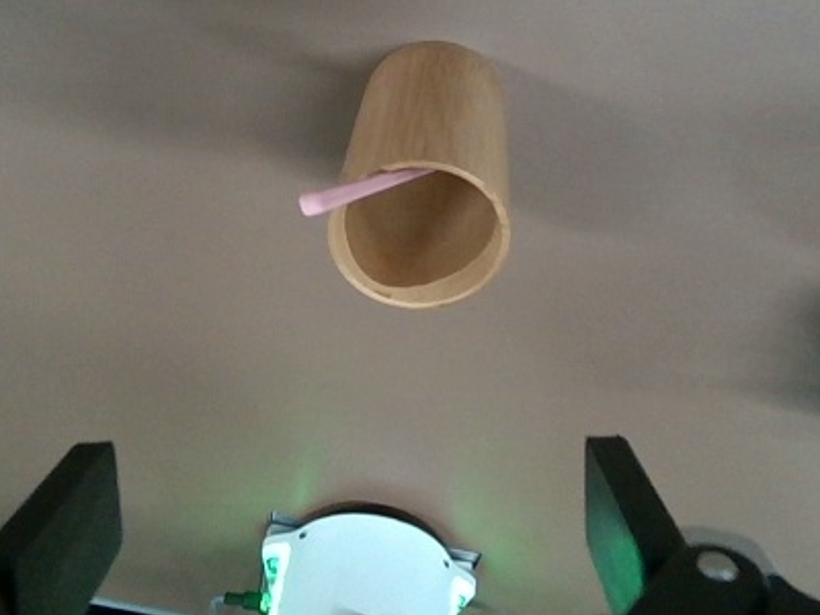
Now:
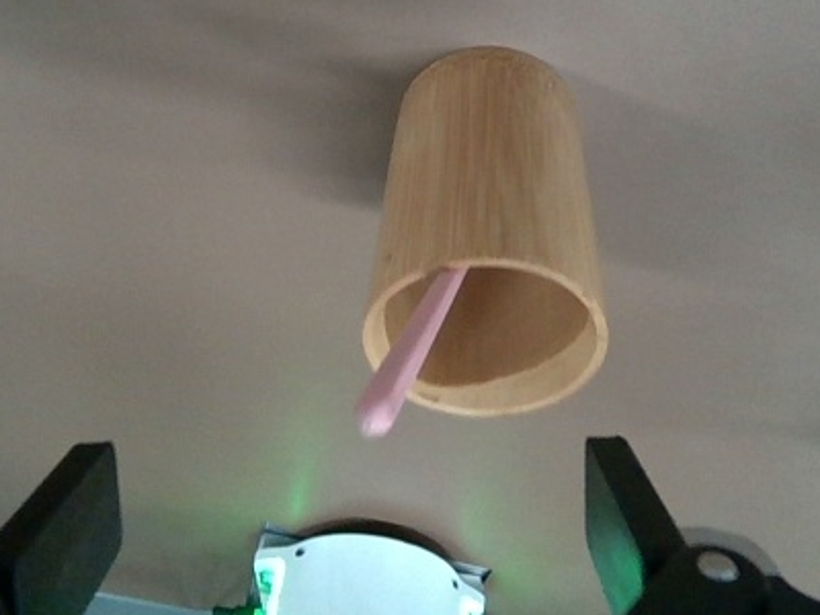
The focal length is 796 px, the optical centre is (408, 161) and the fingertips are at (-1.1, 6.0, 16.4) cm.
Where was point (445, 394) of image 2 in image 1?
[395, 293]
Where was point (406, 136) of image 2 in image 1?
[363, 104]
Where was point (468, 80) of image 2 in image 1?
[411, 62]
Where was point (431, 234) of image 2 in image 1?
[373, 153]
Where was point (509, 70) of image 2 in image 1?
[443, 54]
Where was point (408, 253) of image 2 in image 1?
[357, 169]
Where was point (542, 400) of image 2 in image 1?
[468, 290]
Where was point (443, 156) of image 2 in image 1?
[387, 108]
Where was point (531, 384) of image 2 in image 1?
[461, 280]
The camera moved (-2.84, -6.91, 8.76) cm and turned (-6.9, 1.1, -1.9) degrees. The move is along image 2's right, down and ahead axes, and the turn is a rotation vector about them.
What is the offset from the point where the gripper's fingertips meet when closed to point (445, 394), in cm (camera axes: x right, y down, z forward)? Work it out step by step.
Same point in image 1: (395, 293)
Lens distortion: small
Corrected for the turn = (395, 293) rotated by (6.9, -1.1, 1.9) degrees = (377, 195)
Disparity in y = 195 − 394 = -199 px
Pixels from centre = 195 − 161 = 34 px
Depth = (focal length × move down − pixels from centre × move ahead) ÷ disparity = (796 × (-6.91) − 34 × 8.76) ÷ (-199) = (-5500.36 − 297.84) ÷ (-199) = -5798.2 ÷ (-199) = 29.1 cm
Right of the camera = (x − centre x) × depth ÷ focal length = (445 − 408) × 29.1 ÷ 796 = 1.4 cm
Down from the camera = (y − centre y) × depth ÷ focal length = (394 − 161) × 29.1 ÷ 796 = 8.5 cm
Offset = (right, down, depth) − fingertips = (1.4, 8.5, 29.1) − (-1.1, 6.0, 16.4) = (2.5, 2.5, 12.7) cm
Between the fingers? no
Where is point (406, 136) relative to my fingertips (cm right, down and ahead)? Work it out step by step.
Same point in image 1: (363, 104)
Lens distortion: small
Corrected for the turn = (363, 104) rotated by (6.9, -1.1, 1.9) degrees = (350, 4)
Disparity in y = 4 − 136 = -132 px
Pixels from centre = 4 − 161 = -157 px
Depth = (focal length × move down − pixels from centre × move ahead) ÷ disparity = (796 × (-6.91) − (-157) × 8.76) ÷ (-132) = (-5500.36 − (-1375.32)) ÷ (-132) = -4125.04 ÷ (-132) = 31.3 cm
Right of the camera = (x − centre x) × depth ÷ focal length = (406 − 408) × 31.3 ÷ 796 = -0.1 cm
Down from the camera = (y − centre y) × depth ÷ focal length = (136 − 161) × 31.3 ÷ 796 = -1.0 cm
Offset = (right, down, depth) − fingertips = (-0.1, -1.0, 31.3) − (-1.1, 6.0, 16.4) = (1.0, -7.0, 14.9) cm
Between the fingers? no
